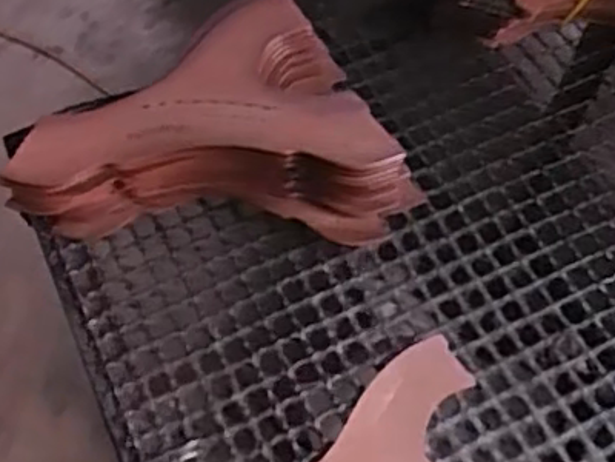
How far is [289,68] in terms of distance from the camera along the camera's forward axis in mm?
602

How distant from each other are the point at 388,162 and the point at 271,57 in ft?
0.37

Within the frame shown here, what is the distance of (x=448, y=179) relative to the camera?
62.2 centimetres

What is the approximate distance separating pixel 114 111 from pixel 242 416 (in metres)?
0.20

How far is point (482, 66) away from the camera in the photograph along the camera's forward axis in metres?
0.66

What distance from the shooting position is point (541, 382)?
55.9 centimetres

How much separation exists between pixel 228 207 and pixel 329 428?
16.0 cm

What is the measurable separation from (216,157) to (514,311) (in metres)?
0.21

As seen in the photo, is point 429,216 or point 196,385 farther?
point 429,216

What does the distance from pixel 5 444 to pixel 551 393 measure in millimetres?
826

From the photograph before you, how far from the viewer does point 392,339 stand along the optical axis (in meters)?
0.57

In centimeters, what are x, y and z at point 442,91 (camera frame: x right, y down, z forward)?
(9.8, -10.5, 65.7)

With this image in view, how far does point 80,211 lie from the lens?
0.58 metres

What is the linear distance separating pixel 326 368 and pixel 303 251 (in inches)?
3.09

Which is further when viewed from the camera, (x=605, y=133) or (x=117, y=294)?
(x=605, y=133)

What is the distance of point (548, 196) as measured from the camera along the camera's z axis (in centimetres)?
61.8

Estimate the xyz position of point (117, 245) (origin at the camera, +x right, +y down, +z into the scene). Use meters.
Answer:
(-0.131, 0.009, 0.587)

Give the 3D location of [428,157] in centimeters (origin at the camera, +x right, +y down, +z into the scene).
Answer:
(8.3, -5.3, 62.7)

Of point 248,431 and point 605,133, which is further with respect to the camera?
point 605,133

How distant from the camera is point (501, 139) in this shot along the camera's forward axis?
639mm

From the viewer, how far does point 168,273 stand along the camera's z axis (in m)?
0.58
